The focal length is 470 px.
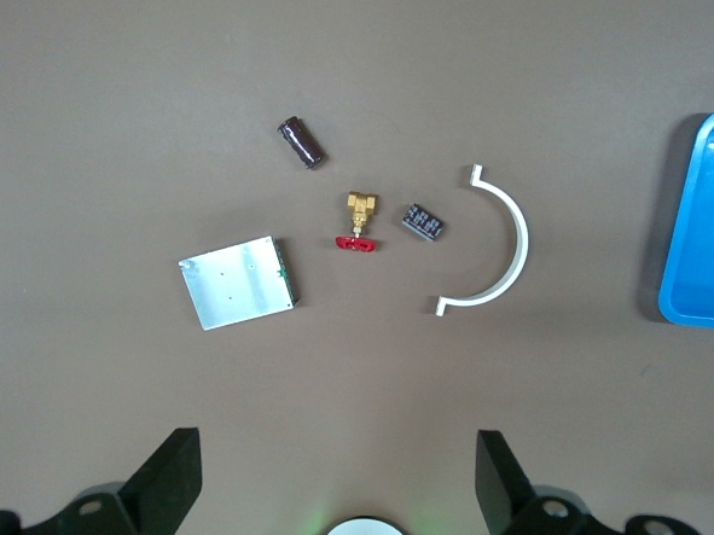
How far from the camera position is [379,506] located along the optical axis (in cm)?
70.4

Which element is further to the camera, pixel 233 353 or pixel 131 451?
pixel 131 451

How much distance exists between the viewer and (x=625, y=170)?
578 mm

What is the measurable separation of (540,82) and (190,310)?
54.9 cm

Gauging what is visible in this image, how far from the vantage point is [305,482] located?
70.7cm

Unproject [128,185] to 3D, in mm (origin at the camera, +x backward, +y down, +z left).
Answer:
(-635, -110, 306)

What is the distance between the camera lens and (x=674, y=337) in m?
0.614

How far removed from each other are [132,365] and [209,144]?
13.49 inches

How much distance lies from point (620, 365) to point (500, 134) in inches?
13.93

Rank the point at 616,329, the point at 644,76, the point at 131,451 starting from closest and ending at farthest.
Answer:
the point at 644,76
the point at 616,329
the point at 131,451

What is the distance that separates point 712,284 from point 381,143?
46.7 centimetres

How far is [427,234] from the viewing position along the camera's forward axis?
0.590 metres

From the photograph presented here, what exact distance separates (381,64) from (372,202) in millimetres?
168

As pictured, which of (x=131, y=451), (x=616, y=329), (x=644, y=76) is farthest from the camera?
(x=131, y=451)

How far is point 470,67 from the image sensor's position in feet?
1.868

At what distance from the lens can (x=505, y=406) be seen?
2.145ft

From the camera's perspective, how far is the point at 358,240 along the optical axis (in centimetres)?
58.9

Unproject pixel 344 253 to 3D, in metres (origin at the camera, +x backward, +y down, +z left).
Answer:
(-0.630, -0.019, 0.016)

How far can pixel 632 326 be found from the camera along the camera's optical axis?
24.25 inches

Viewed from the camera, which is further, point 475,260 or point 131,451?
point 131,451

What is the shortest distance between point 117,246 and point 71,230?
0.222 feet

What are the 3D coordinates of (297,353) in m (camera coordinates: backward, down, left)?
(-0.664, 0.122, 0.084)

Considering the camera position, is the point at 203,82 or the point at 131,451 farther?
the point at 131,451
